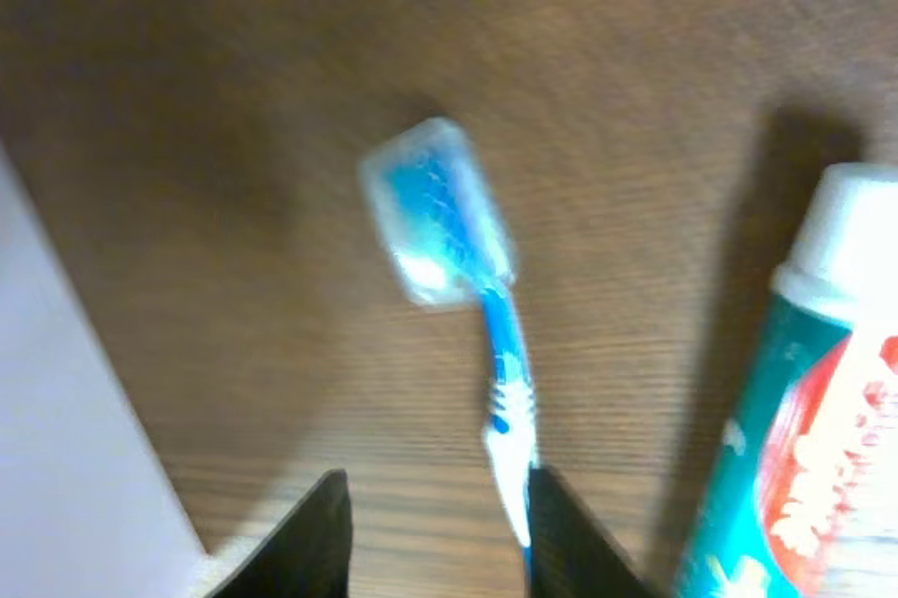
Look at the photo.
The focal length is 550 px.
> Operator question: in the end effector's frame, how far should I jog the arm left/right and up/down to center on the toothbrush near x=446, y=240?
0.5 centimetres right and 3.4 centimetres up.
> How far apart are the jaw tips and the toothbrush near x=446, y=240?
5.2 centimetres.
